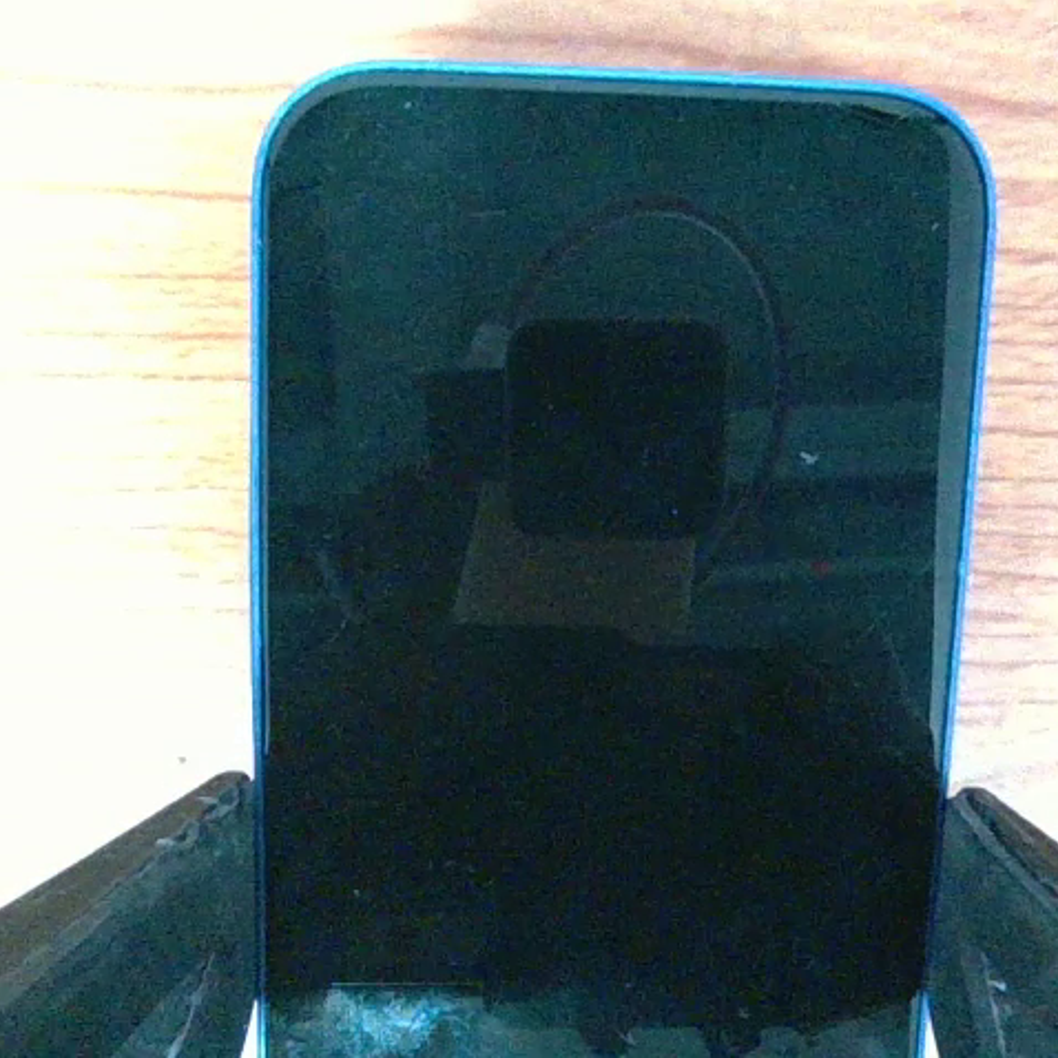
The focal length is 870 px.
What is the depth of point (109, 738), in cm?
11.5
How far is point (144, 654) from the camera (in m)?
0.113
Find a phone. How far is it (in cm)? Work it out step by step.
Position in the image: (620, 344)
Opposite edges: (252, 558), (962, 565)
Span in pixels = √((962 - 252)² + (565 - 558)²) = 710 px
Real span ≈ 7.0 cm
Depth = focal length × real span / span in pixels = 870 × 7.0 / 710 = 8.6 cm
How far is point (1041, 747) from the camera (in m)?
0.115
